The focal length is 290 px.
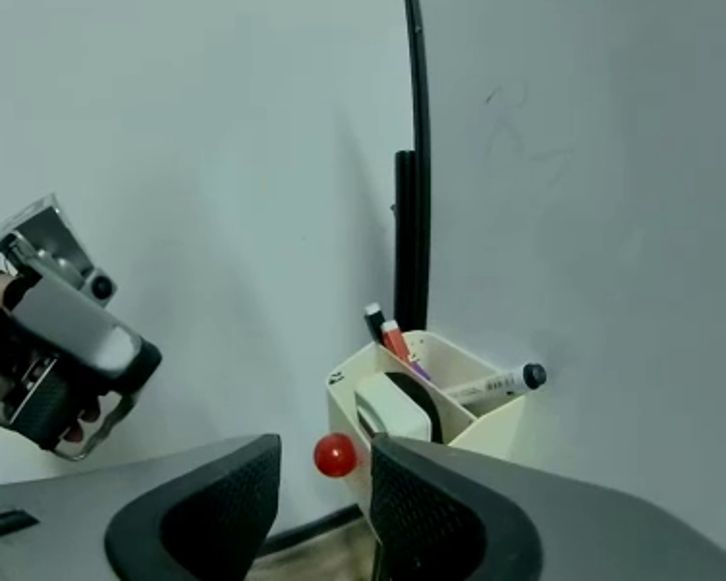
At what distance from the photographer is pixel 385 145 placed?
0.753 m

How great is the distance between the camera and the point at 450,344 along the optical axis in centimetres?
23.5

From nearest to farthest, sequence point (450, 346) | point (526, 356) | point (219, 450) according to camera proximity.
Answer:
point (219, 450) → point (526, 356) → point (450, 346)

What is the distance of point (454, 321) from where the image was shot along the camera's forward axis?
23.2cm

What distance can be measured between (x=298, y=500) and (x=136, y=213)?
0.967 m

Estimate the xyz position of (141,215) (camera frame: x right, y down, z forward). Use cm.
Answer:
(-45.7, -16.0, 49.9)

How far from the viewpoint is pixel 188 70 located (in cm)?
48.2

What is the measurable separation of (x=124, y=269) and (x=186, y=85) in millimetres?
424

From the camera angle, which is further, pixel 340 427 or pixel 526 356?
pixel 340 427

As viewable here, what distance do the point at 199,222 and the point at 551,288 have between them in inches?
24.82

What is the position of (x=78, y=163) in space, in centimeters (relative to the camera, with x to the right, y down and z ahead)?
(-57.8, -26.9, 41.0)

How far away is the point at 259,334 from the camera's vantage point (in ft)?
2.214

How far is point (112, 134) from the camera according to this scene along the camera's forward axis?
43.5 centimetres

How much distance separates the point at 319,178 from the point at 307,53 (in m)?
0.329

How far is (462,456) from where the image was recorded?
0.086m

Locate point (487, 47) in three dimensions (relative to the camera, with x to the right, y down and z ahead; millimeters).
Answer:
(89, -165, 162)

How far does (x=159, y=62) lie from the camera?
0.447 m

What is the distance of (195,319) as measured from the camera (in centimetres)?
59.3

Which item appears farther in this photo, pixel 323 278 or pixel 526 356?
pixel 323 278

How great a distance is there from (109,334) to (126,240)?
57.6 centimetres

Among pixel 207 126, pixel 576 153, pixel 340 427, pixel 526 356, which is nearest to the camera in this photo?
pixel 576 153

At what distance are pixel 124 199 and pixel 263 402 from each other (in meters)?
0.590
